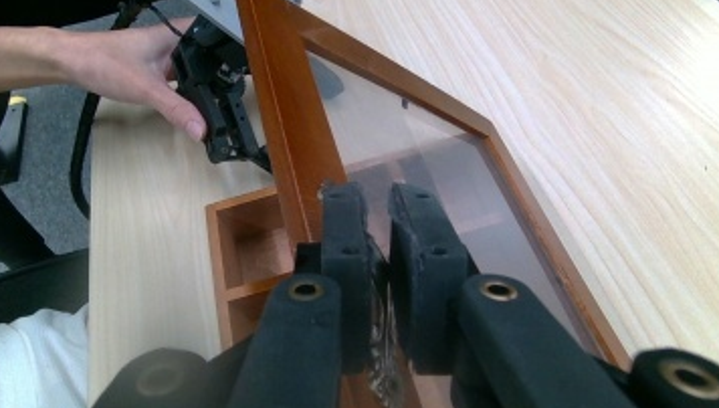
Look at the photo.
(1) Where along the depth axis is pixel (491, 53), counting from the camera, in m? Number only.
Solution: 0.413
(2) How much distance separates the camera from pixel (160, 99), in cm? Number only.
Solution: 30.4
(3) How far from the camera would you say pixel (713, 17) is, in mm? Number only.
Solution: 419
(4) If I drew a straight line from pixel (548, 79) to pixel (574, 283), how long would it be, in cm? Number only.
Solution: 20.6
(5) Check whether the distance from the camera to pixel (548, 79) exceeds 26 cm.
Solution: Yes.
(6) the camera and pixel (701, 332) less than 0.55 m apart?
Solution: Yes.
